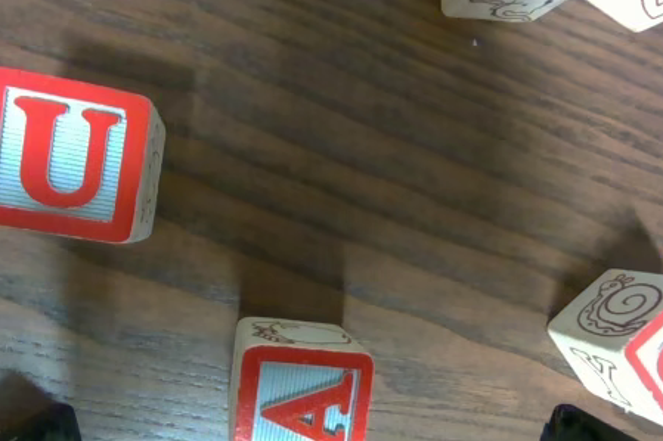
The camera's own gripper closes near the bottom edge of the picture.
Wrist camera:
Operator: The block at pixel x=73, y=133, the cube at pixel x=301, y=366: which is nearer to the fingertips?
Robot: cube
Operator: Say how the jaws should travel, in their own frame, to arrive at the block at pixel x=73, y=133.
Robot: left 0.045 m; up 0.054 m; forward 0.024 m
